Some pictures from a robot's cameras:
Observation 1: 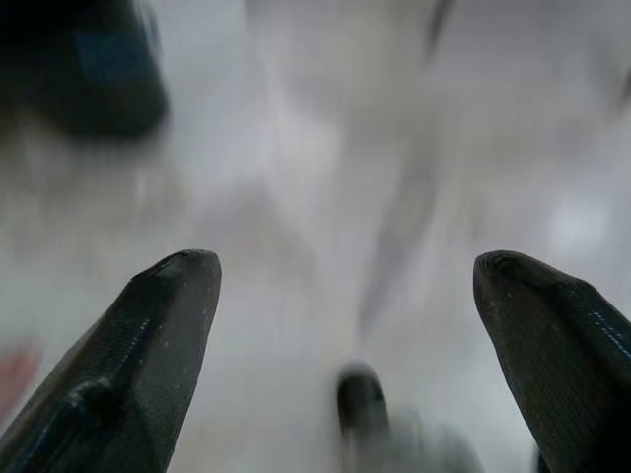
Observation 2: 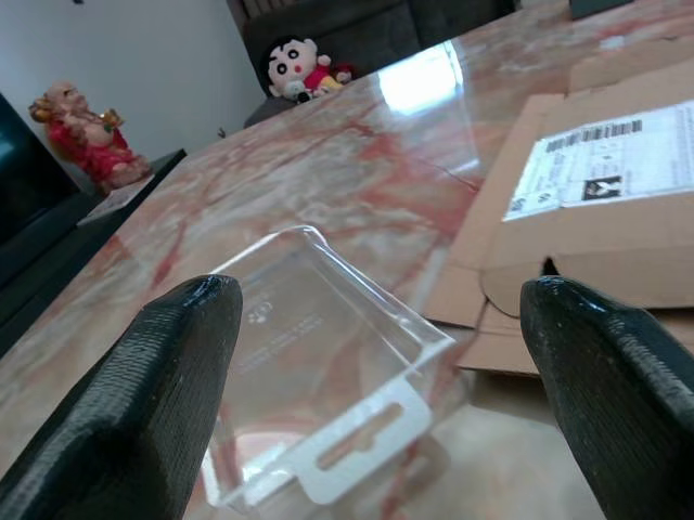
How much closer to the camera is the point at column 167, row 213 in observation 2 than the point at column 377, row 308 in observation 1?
12.3 centimeters
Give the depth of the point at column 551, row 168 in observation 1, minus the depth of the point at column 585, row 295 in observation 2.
75.7 centimeters
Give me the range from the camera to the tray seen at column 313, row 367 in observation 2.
Roughly 20.9 centimeters
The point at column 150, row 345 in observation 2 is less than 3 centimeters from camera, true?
No
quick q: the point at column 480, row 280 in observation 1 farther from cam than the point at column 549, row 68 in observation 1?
No
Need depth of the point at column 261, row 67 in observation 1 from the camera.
Roughly 92.1 centimeters
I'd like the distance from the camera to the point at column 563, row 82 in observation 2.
Roughly 39.5 centimeters
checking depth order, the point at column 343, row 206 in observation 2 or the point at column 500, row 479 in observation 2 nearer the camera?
The point at column 500, row 479 in observation 2
